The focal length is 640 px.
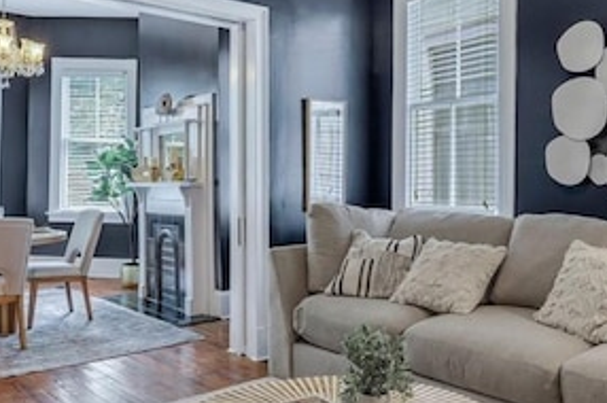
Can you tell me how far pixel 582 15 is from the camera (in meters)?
3.45

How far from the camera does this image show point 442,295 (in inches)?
121

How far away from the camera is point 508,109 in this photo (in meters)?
3.84

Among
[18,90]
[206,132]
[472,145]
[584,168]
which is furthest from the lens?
[18,90]

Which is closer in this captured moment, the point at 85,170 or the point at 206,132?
the point at 206,132

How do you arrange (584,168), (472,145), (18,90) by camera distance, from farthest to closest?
(18,90) > (472,145) > (584,168)

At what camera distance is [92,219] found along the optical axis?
5.44m

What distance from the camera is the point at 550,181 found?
11.8 feet

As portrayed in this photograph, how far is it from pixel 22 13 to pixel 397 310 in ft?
21.4

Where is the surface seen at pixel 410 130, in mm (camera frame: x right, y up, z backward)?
(792, 521, -4592)

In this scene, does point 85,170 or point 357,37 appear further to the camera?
point 85,170

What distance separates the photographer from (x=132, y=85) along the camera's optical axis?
8.02 meters

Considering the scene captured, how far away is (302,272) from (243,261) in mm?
785

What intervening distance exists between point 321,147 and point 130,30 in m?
4.41

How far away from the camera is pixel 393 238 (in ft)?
12.4

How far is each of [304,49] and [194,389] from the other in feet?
7.72

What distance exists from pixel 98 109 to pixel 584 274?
6682mm

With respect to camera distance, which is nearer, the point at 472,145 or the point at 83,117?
the point at 472,145

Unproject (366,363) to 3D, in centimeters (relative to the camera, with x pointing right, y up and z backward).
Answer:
(17, -42, -167)

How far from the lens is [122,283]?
7.38 meters

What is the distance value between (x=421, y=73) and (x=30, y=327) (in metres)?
3.62

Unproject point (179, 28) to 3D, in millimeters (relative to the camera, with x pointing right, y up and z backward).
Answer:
(-1166, 1668, -6255)

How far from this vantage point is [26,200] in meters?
8.01
